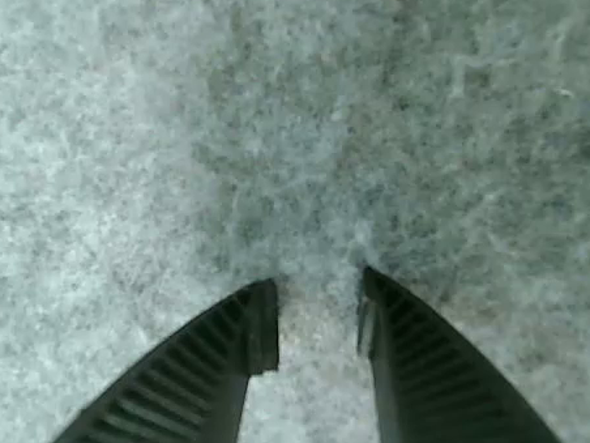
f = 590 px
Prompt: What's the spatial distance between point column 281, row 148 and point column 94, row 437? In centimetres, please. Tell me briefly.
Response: It's about 7.5 cm.

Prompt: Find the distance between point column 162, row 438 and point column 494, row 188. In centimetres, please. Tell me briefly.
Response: 9.4 cm

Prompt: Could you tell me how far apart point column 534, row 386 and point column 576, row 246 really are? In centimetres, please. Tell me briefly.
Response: Looks like 4.2 cm.

